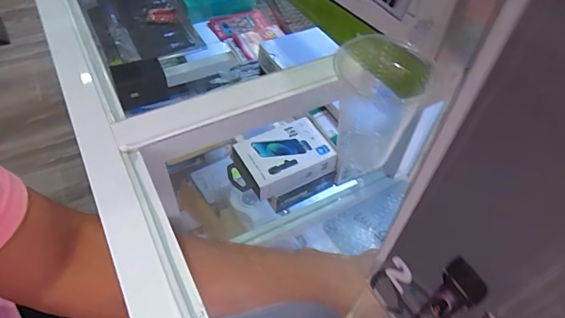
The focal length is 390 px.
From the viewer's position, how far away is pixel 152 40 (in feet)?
2.501

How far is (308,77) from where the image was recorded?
34.2 cm

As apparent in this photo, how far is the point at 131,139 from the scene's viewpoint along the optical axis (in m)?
0.292

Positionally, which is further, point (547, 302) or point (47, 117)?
point (47, 117)

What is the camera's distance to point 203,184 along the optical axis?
2.633 feet

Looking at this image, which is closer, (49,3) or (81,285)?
(81,285)

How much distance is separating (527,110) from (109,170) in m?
0.255

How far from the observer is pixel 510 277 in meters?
0.135

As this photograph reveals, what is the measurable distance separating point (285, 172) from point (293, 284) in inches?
6.78

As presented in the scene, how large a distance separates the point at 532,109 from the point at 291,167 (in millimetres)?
414

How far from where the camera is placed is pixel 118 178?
0.274 metres

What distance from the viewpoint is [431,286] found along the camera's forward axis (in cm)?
17.9

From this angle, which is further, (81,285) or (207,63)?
(207,63)

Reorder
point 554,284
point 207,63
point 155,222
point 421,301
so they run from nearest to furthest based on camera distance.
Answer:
point 554,284 < point 421,301 < point 155,222 < point 207,63

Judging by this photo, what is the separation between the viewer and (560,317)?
12.1 cm

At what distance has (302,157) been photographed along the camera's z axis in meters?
0.526

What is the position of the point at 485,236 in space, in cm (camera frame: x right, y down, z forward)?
(7.3, 2.8, 14.3)

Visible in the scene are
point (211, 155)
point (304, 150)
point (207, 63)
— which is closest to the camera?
point (304, 150)

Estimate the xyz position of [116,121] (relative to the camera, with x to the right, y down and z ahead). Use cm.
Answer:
(-12.8, -2.9, 30.3)

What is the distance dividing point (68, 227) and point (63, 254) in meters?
0.022

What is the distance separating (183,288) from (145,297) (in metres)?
0.021

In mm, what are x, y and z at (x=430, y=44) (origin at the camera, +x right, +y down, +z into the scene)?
(110, -84, 291)

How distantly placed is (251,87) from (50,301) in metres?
0.239
